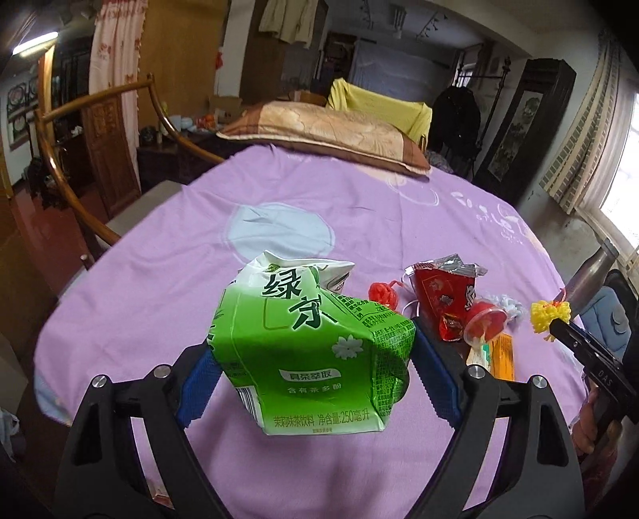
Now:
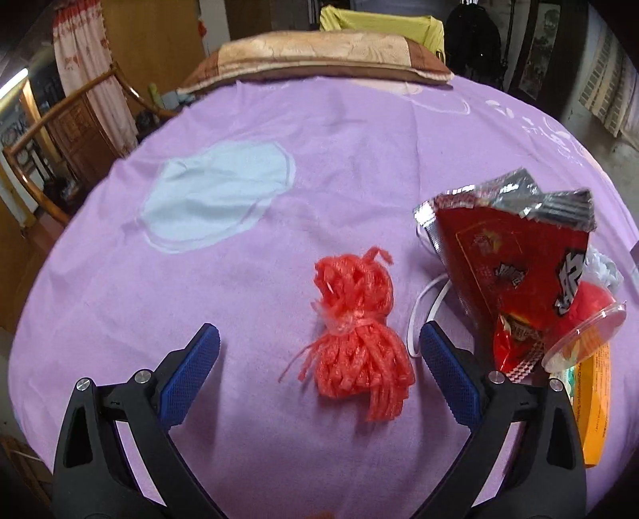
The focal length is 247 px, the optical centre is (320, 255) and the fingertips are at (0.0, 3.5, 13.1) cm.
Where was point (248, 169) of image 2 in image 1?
[305, 229]
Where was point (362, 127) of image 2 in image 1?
[370, 214]
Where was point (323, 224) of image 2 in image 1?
[355, 270]
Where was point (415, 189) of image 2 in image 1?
[400, 259]
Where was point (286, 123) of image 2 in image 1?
[320, 199]
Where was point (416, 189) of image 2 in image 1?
[401, 259]
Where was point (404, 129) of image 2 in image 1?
[394, 217]
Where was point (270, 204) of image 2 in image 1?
[327, 255]
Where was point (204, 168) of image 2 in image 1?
[272, 220]
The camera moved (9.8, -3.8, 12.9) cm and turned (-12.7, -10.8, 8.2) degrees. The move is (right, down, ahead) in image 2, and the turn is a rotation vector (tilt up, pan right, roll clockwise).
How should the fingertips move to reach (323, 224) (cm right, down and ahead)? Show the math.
In image 1: (355, 270)
Lens distortion: small
Without the rotation = (355, 270) rotated by (12.7, 10.8, -8.2) degrees = (403, 205)
Parallax in x = 403 - 323 = 80 px
Pixels from centre = 403 - 320 = 83 px
Depth = (focal length * move right - pixels from centre * move ahead) / parallax = (247 * 9.8 - 83 * 12.9) / 80 = (2420.6 - 1070.7) / 80 = 1349.9 / 80 = 16.9 cm
Right of the camera = (x - centre x) * depth / focal length = (323 - 320) * 16.9 / 247 = 0.2 cm
Down from the camera = (y - centre y) * depth / focal length = (224 - 255) * 16.9 / 247 = -2.1 cm
From the fingertips = (right, down, depth) - fingertips = (0.2, -2.1, 16.9) - (0.0, 3.5, 13.1) = (0.2, -5.6, 3.8) cm
If I closed now, would that point be between the fingertips? no
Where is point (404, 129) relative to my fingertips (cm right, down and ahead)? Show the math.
In image 1: (394, 217)
Lens distortion: too large to triangulate
Depth by eye: about 25.4 cm
Right of the camera: about 10.1 cm
Down from the camera: about -15.1 cm
From the fingertips = (right, down, depth) - fingertips = (10.1, -15.1, 25.4) - (0.0, 3.5, 13.1) = (10.1, -18.6, 12.3) cm
If I closed now, would that point be between the fingertips? no
